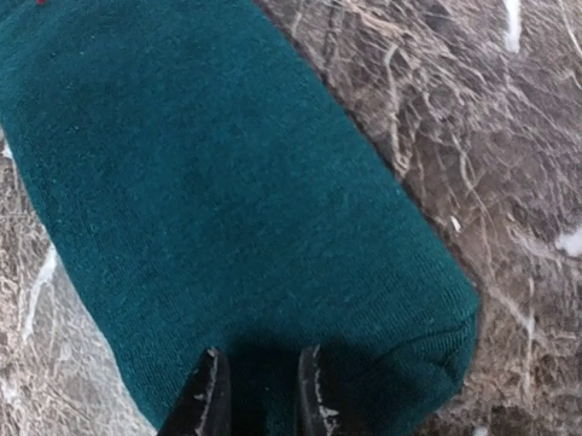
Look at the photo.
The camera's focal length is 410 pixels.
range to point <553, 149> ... 0.093 meters
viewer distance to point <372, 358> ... 0.087 meters
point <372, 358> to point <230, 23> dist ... 0.094 meters
